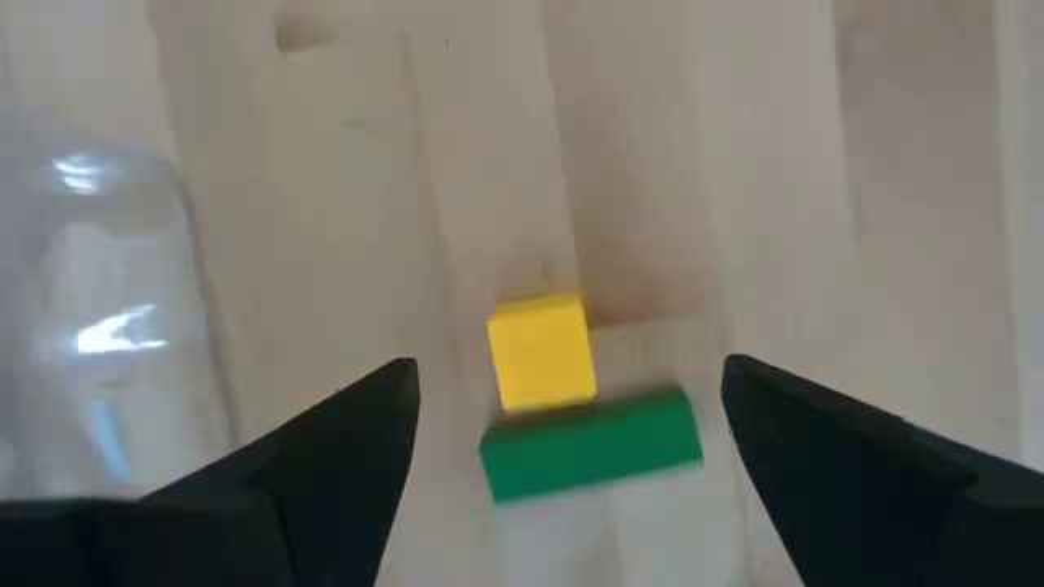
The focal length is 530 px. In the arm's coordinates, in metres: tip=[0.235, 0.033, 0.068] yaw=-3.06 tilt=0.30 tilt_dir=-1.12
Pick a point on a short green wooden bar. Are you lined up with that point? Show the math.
Short green wooden bar: at (591, 444)
Going straight down, the gripper lands at: (573, 340)
Gap right in the picture ≈ 0.006 m
Gap up in the picture ≈ -0.037 m
Picture right, in the arm's axes = (cos(yaw), sin(yaw)) = (cos(-3.06), sin(-3.06)) = (-0.997, -0.082)
Picture up, in the arm's axes = (-sin(yaw), cos(yaw)) = (0.082, -0.997)
Move = gap right × picture right + gap up × picture up = 0.006 × (-0.997, -0.082) + (-0.037) × (0.082, -0.997) = (-0.009, 0.036) m
Target = tip + move = (0.235, 0.033) + (-0.009, 0.036) = (0.226, 0.069) m
Length of the move = √((-0.009)² + 0.036²) = 0.037 m
Lined up (within 0.02 m)? 0.037 ≥ 0.02, so no
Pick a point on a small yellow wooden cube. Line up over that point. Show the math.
Small yellow wooden cube: at (540, 349)
Going straight down, the gripper lands at: (573, 340)
Gap right in the picture ≈ -0.009 m
Gap up in the picture ≈ -0.003 m
Picture right, in the arm's axes = (cos(yaw), sin(yaw)) = (cos(-3.06), sin(-3.06)) = (-0.997, -0.082)
Picture up, in the arm's axes = (-sin(yaw), cos(yaw)) = (0.082, -0.997)
Move = gap right × picture right + gap up × picture up = -0.009 × (-0.997, -0.082) + (-0.003) × (0.082, -0.997) = (0.009, 0.004) m
Target = tip + move = (0.235, 0.033) + (0.009, 0.004) = (0.244, 0.037) m
Length of the move = √(0.009² + 0.004²) = 0.010 m
Already lined up (within 0.02 m)? 0.010 < 0.02, so yes
